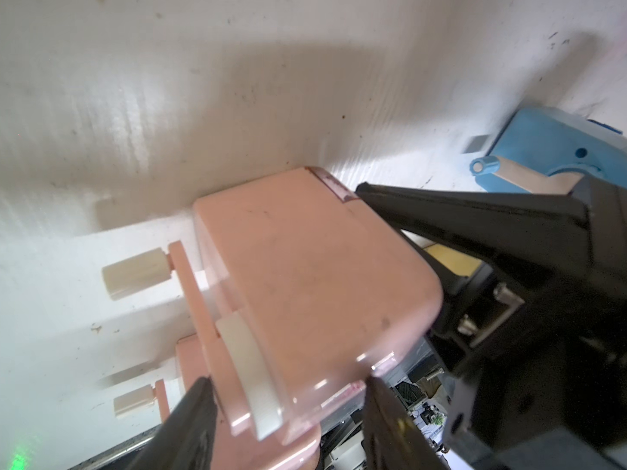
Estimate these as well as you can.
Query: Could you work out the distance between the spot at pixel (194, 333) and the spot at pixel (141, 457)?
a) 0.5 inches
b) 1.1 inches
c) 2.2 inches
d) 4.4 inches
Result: d) 4.4 inches
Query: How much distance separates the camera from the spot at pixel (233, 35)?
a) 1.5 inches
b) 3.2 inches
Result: b) 3.2 inches
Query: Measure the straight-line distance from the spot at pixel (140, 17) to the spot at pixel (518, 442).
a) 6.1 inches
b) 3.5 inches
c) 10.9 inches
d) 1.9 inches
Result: a) 6.1 inches
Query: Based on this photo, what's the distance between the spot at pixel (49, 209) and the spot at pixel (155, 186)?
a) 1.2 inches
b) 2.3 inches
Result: a) 1.2 inches
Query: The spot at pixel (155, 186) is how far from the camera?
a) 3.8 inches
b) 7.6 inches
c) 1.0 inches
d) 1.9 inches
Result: a) 3.8 inches
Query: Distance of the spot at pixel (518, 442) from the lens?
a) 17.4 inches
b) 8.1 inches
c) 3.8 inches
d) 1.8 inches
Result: c) 3.8 inches
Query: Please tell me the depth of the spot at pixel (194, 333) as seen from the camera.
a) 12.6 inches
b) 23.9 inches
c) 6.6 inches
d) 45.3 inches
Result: c) 6.6 inches
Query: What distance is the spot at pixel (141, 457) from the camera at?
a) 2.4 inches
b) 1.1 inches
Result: a) 2.4 inches
